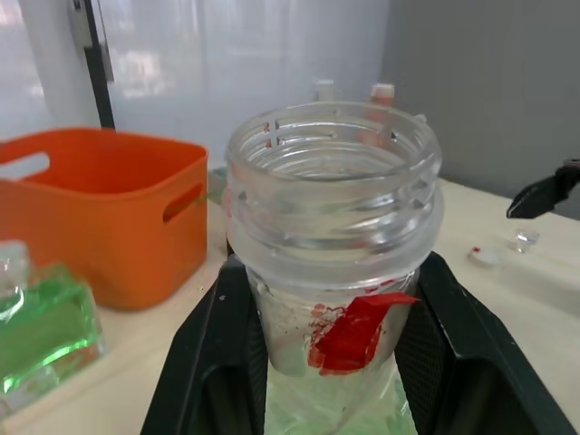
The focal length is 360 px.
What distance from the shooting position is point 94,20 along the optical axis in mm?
626

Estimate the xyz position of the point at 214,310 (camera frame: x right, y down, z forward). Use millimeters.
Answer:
(-14, 16, 64)

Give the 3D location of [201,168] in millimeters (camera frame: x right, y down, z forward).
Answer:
(-101, -57, 410)

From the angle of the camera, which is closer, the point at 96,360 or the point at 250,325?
the point at 250,325

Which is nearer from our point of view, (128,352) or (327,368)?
(327,368)

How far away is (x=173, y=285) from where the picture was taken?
1.325ft

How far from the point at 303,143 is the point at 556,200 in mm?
349

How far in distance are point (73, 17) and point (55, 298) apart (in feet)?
1.802

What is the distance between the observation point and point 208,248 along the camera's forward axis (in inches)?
19.67

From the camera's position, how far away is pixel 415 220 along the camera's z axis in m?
0.061

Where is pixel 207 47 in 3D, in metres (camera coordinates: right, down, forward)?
(-0.190, -0.392, 0.821)

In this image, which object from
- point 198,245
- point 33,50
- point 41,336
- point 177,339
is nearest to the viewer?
point 177,339

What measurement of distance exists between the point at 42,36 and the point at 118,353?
0.567m

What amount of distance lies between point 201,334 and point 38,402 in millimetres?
329

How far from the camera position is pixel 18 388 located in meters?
0.277

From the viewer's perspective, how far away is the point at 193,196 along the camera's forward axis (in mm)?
429

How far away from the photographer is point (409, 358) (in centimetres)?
7.0

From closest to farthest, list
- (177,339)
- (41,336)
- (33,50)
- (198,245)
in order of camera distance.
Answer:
(177,339) → (41,336) → (198,245) → (33,50)

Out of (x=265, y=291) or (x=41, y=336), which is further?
(x=41, y=336)

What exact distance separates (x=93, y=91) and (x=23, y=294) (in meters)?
0.508

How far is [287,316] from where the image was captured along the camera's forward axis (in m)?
0.065

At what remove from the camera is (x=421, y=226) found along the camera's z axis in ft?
0.204

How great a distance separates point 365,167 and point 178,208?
36.4 cm
